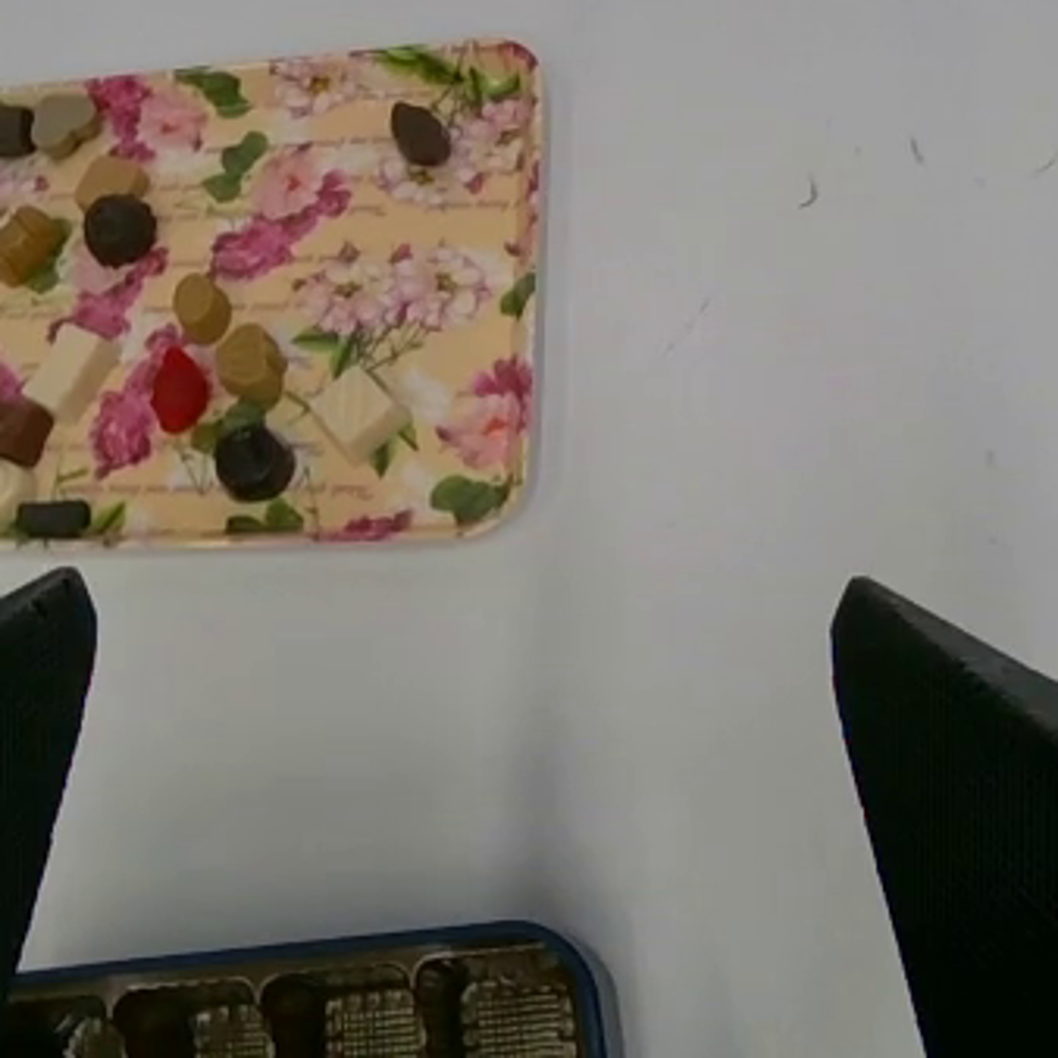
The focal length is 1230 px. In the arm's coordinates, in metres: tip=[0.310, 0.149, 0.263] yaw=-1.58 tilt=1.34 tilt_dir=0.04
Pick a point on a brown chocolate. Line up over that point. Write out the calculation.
Brown chocolate: at (26, 242)
Where the gripper would land: (653, 884)
Error right in the image ≈ -0.232 m
Error up in the image ≈ 0.247 m
Image right, in the arm's axes = (cos(yaw), sin(yaw)) = (cos(-1.58), sin(-1.58)) = (-0.009, -1.000)
Image up, in the arm's axes = (-sin(yaw), cos(yaw)) = (1.000, -0.009)
Move = error right × image right + error up × image up = -0.232 × (-0.009, -1.000) + 0.247 × (1.000, -0.009) = (0.249, 0.230) m
Target = tip + move = (0.310, 0.149) + (0.249, 0.230) = (0.559, 0.379) m
Distance to move = √(0.249² + 0.230²) = 0.339 m
Lined up to begin with (within 0.02 m)? 0.339 ≥ 0.02, so no
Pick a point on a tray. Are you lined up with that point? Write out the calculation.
Tray: at (383, 267)
Where the gripper would land: (653, 884)
Error right in the image ≈ -0.088 m
Error up in the image ≈ 0.225 m
Image right, in the arm's axes = (cos(yaw), sin(yaw)) = (cos(-1.58), sin(-1.58)) = (-0.009, -1.000)
Image up, in the arm's axes = (-sin(yaw), cos(yaw)) = (1.000, -0.009)
Move = error right × image right + error up × image up = -0.088 × (-0.009, -1.000) + 0.225 × (1.000, -0.009) = (0.226, 0.086) m
Target = tip + move = (0.310, 0.149) + (0.226, 0.086) = (0.536, 0.235) m
Distance to move = √(0.226² + 0.086²) = 0.242 m
Lined up (within 0.02 m)? 0.242 ≥ 0.02, so no
